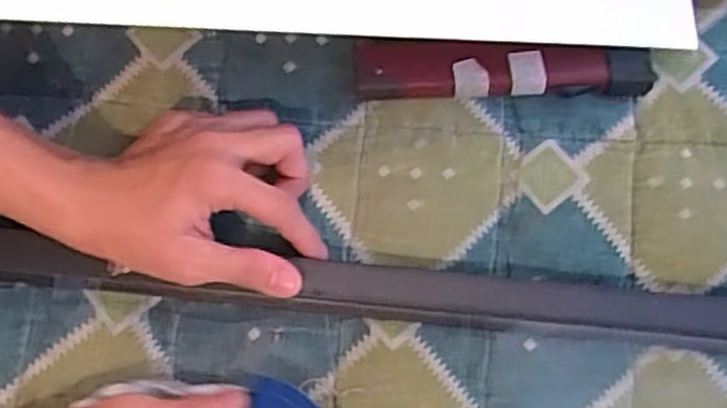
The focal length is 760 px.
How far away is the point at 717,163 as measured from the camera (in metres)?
0.425

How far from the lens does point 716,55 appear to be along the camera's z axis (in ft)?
1.442

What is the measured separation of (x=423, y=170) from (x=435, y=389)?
0.120 m

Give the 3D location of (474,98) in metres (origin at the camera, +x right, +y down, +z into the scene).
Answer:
(0.063, -0.060, 0.432)

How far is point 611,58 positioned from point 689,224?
10.1 centimetres

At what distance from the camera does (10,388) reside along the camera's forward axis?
1.321 feet

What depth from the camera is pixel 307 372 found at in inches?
15.82

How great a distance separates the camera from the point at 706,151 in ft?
1.408

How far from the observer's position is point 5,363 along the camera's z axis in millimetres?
405

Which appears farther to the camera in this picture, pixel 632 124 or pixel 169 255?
pixel 632 124

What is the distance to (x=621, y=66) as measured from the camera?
42.0 cm

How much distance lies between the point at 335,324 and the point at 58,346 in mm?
148

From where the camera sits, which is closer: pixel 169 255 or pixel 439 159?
pixel 169 255

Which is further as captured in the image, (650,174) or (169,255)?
(650,174)

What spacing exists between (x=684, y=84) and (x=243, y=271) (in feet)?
0.890

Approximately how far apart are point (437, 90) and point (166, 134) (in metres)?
0.150

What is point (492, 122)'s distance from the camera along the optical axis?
0.434 metres

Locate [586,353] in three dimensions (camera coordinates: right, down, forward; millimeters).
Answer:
(118, 79, 403)

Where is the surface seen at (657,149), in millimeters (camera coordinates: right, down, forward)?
(166, -31, 430)

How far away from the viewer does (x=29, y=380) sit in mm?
404

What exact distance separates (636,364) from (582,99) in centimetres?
15.0
